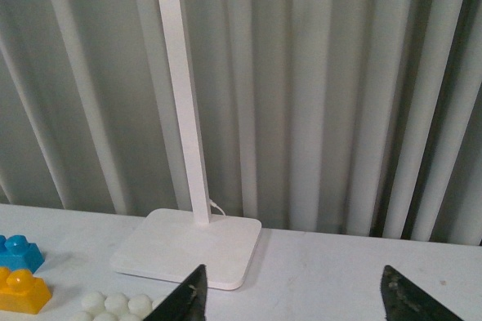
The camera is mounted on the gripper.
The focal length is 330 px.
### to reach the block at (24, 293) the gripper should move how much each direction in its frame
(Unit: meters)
0.303 to the left, 0.231 down, 0.211 forward

